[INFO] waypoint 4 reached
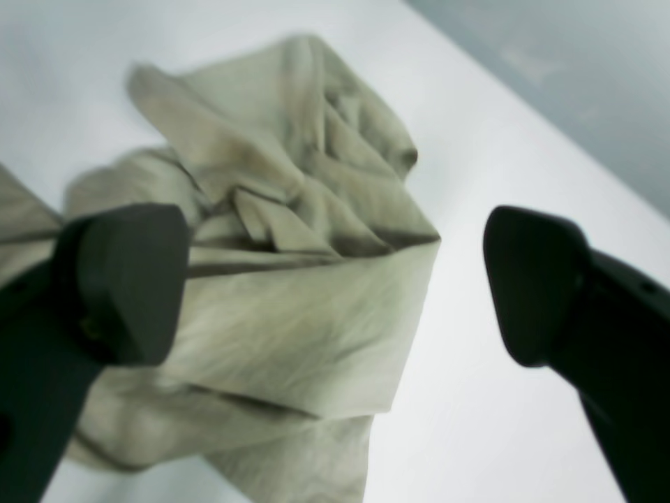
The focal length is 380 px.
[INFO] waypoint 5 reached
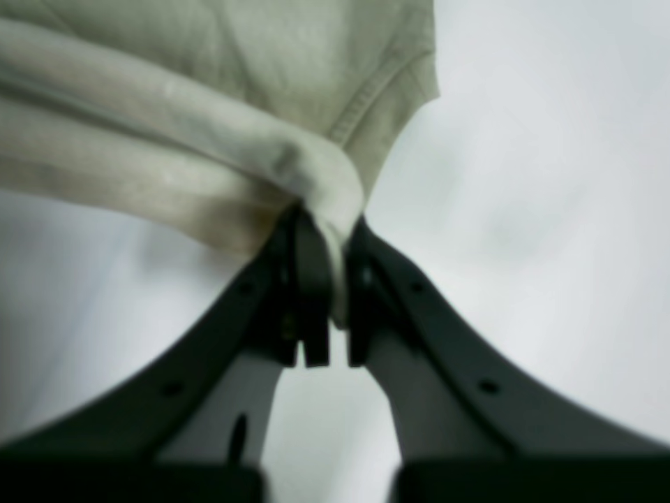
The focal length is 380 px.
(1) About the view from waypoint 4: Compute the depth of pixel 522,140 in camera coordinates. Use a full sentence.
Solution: The camera is separated from pixel 522,140 by 439 mm.
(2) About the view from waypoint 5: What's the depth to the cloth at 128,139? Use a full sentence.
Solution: The distance from the camera to the cloth at 128,139 is 146 mm.
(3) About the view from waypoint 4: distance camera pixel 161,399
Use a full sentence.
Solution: Measured from the camera, pixel 161,399 is 234 mm away.
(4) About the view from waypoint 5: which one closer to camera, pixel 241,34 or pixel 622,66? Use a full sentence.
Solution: Between pixel 241,34 and pixel 622,66, the one closer to the camera is pixel 241,34.
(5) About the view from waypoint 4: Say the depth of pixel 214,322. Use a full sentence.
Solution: Seen from the camera, pixel 214,322 lies at a depth of 246 mm.
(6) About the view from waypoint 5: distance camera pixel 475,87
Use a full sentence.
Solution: The distance between the lens and pixel 475,87 is 187 mm.
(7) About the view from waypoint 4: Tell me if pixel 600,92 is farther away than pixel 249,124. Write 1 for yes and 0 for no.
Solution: 1
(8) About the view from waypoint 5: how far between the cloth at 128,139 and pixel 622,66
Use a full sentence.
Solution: The distance of the cloth at 128,139 from pixel 622,66 is about 239 mm.
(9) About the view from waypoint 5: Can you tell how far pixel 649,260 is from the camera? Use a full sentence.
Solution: Along the camera's viewing axis, pixel 649,260 is 204 mm out.
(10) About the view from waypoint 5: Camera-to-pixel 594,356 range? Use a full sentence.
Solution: Seen from the camera, pixel 594,356 lies at a depth of 202 mm.
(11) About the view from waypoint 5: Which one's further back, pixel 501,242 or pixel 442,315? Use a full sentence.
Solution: Of pixel 501,242 and pixel 442,315, the one farther from the camera is pixel 501,242.
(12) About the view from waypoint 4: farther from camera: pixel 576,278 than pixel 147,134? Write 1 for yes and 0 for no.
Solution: 0
